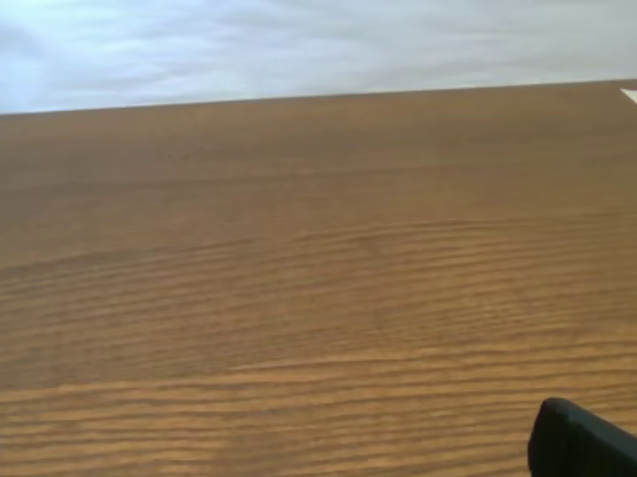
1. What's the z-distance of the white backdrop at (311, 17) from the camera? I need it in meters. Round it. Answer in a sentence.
The distance from the camera to the white backdrop at (311, 17) is 0.58 meters.
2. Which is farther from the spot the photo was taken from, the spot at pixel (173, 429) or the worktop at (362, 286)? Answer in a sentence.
For the spot at pixel (173, 429) versus the worktop at (362, 286), the deeper object is the worktop at (362, 286).
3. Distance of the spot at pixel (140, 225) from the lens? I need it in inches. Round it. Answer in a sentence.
The z-distance from the camera to the spot at pixel (140, 225) is 16 inches.
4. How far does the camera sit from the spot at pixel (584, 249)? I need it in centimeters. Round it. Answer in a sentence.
The spot at pixel (584, 249) has a depth from the camera of 42 centimeters.
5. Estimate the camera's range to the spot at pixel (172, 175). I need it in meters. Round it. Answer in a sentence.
Relative to the camera, the spot at pixel (172, 175) sits at a depth of 0.47 meters.
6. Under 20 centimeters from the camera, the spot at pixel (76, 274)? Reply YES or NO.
NO
